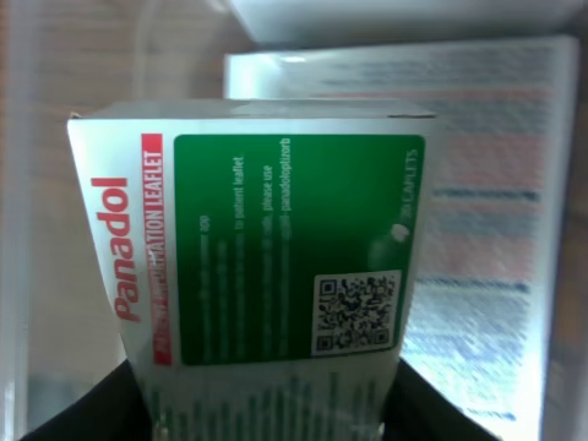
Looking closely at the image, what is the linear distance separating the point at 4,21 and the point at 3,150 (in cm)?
6.1

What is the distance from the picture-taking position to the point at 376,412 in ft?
0.23

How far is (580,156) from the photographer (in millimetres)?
140

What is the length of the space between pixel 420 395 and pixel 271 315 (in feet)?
0.09

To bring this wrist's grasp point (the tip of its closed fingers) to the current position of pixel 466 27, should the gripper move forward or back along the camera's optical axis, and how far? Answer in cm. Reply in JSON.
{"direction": "forward", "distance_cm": 4.7}

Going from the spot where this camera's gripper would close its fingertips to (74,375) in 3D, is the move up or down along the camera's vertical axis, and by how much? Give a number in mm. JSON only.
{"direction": "down", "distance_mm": 40}

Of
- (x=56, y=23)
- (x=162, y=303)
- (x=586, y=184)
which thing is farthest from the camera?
(x=56, y=23)

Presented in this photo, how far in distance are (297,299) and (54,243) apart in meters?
0.17

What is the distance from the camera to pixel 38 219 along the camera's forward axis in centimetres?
18.1

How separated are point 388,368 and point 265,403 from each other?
0.02 meters

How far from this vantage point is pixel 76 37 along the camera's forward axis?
17.1 centimetres

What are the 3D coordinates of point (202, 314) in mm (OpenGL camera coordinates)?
(-14, -14, -60)

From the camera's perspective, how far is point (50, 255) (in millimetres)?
181

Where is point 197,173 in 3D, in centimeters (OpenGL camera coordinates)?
(-1.3, 0.7, -5.4)

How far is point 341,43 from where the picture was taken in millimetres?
149

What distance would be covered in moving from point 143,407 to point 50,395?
0.16m

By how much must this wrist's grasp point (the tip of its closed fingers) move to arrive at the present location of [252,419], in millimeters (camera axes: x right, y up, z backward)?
(0, 1, 28)

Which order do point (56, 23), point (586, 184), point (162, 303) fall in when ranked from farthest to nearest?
point (56, 23) → point (586, 184) → point (162, 303)

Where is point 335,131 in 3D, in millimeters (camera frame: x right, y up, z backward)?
(6, 12, -55)

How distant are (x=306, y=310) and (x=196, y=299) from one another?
0.056 ft

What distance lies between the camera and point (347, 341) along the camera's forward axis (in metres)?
0.07

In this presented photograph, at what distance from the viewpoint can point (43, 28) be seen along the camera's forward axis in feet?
0.57

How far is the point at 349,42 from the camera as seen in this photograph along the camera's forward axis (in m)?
0.15

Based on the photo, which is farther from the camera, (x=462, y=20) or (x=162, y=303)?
(x=462, y=20)

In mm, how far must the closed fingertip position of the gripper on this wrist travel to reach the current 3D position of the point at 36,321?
151

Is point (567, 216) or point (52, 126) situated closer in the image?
point (567, 216)

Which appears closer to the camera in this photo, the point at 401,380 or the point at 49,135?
the point at 401,380
